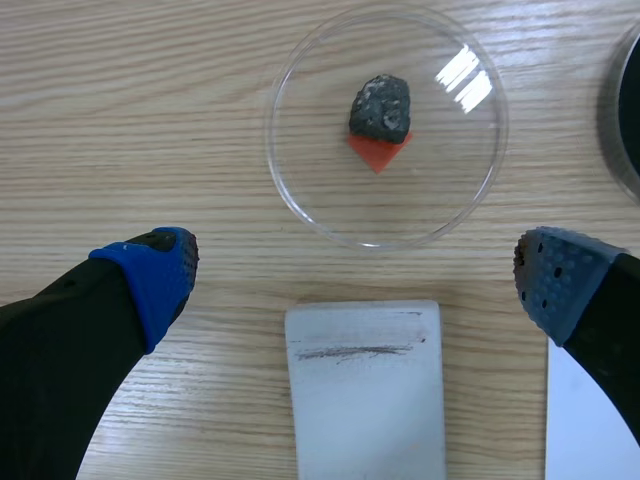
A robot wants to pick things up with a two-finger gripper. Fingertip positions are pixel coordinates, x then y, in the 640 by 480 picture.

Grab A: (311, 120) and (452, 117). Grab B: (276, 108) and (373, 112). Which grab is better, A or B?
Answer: A

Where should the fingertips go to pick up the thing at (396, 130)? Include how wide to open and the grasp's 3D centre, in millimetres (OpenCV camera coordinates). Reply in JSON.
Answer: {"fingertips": [[322, 118], [438, 106]], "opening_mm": 45, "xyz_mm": [22, -53, 154]}

